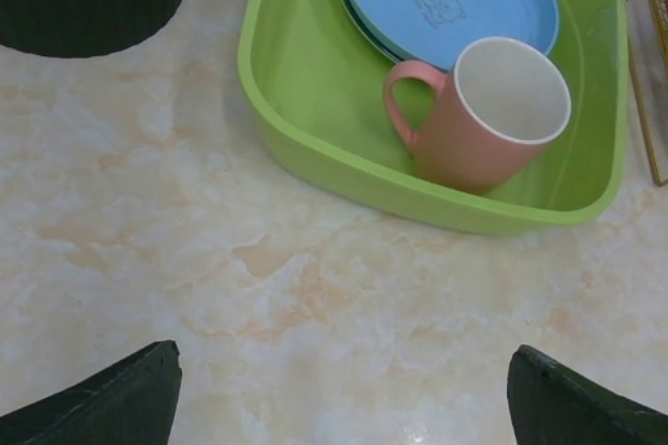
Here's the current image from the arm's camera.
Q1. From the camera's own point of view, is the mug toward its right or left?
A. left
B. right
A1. B

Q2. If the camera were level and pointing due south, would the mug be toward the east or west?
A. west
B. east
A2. A

